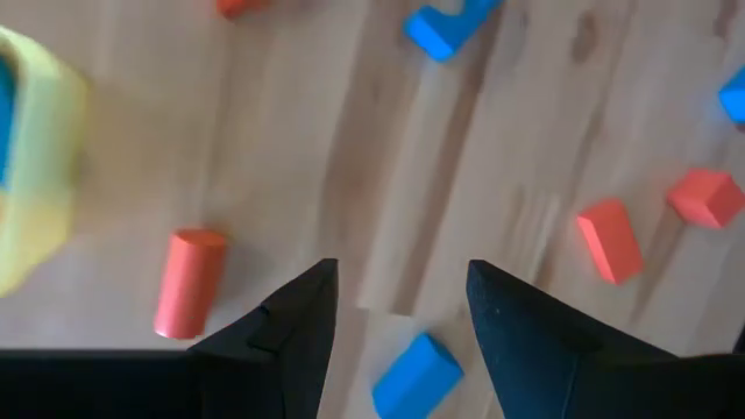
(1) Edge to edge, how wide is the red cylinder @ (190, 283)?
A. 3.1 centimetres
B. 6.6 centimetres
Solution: A.
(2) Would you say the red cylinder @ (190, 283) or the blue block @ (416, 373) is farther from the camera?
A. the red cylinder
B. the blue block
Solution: B.
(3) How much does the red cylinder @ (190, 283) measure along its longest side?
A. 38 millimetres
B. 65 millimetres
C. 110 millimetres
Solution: B.
